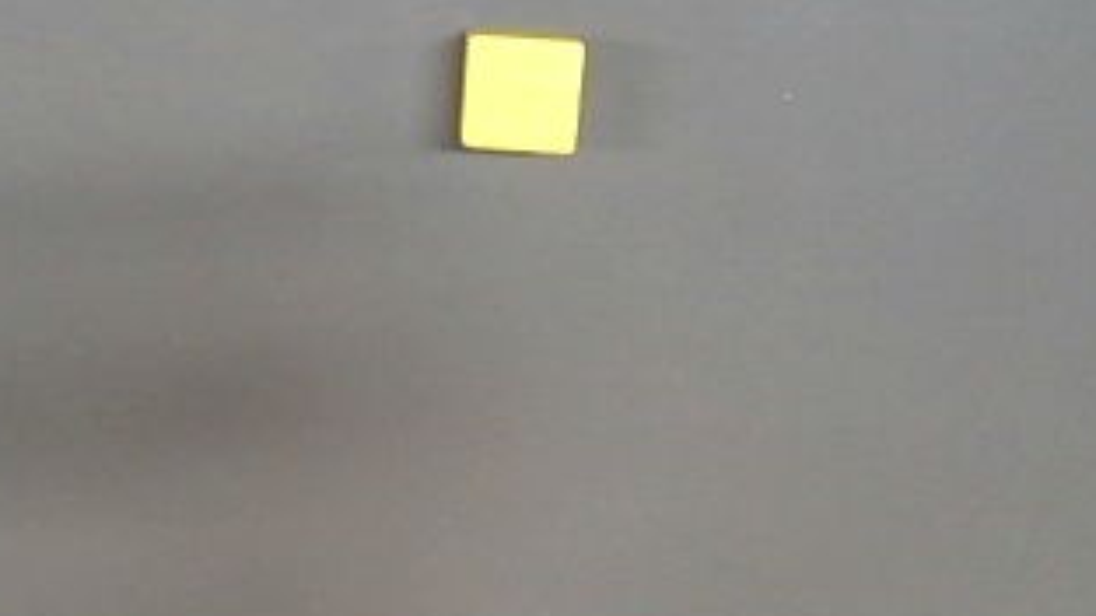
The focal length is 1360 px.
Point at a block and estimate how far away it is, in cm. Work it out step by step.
Position in the image: (523, 99)
Edge pixels: (459, 89), (581, 97)
Apparent span = sqrt((581 - 459)^2 + (97 - 89)^2) = 122 px
True span: about 5.3 cm
Distance from the camera = focal length * true span / apparent span = 1360 * 5.3 / 122 = 59.1 cm
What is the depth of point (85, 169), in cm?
64.3
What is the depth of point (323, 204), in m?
0.65
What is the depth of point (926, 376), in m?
0.66
